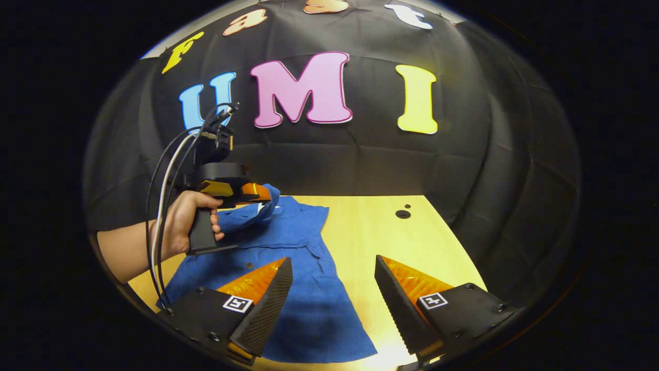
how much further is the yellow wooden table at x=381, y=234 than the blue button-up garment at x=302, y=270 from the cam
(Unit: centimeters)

about 13.2 centimeters

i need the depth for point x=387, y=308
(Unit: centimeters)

about 22.2 centimeters

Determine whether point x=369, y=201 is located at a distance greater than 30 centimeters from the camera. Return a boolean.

true

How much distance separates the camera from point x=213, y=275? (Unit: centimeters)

about 27.2 centimeters

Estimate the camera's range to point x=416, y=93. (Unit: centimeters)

about 45.8 centimeters

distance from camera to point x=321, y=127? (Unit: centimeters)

about 55.8 centimeters

